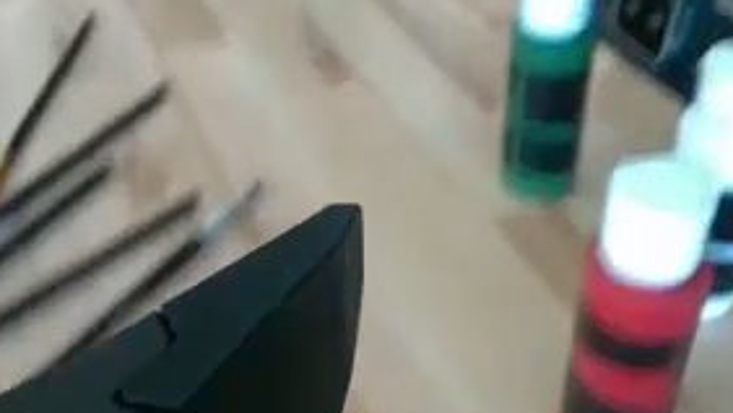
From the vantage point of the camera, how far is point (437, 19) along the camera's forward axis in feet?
1.57

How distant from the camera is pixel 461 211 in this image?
0.35 meters

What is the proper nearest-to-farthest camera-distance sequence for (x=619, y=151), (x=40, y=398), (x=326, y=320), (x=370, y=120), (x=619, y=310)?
1. (x=40, y=398)
2. (x=326, y=320)
3. (x=619, y=310)
4. (x=619, y=151)
5. (x=370, y=120)

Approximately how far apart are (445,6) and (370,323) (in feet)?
0.82

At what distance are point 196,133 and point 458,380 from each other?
182 millimetres

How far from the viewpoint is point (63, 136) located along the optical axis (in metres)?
0.40

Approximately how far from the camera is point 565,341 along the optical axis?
29.3 centimetres

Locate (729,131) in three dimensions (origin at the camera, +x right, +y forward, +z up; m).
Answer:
(0.113, 0.249, 0.023)

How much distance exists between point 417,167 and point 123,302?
0.427 feet

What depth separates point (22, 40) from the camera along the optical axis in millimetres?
471

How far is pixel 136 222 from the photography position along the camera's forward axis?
35.2 centimetres

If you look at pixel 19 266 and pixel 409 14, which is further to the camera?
pixel 409 14

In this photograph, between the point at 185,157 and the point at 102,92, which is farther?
the point at 102,92

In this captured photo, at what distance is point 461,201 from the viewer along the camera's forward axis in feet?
1.16

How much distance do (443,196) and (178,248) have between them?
10.7cm

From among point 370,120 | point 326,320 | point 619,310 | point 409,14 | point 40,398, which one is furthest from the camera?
point 409,14

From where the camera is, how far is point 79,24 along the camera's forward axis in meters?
0.48

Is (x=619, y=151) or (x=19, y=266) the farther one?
(x=619, y=151)

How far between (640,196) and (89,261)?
214mm

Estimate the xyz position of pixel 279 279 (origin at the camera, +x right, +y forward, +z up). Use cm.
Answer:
(-0.8, 8.6, -0.7)

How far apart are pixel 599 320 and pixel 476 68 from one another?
0.24 m

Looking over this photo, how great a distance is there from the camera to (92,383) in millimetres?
69

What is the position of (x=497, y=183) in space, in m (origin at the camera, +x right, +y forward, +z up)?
(0.057, 0.361, 0.010)
